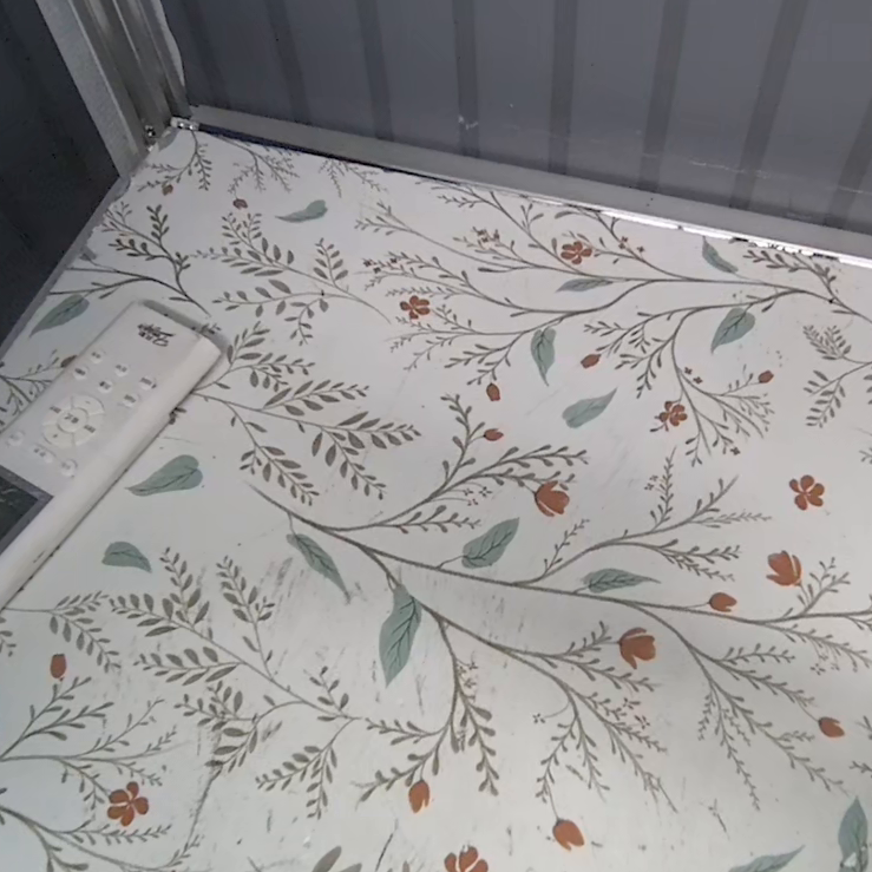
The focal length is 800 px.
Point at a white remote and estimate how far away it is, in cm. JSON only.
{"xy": [77, 438], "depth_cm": 35.0}
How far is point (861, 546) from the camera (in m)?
0.350
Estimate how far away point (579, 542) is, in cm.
34.9
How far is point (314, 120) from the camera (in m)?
0.514
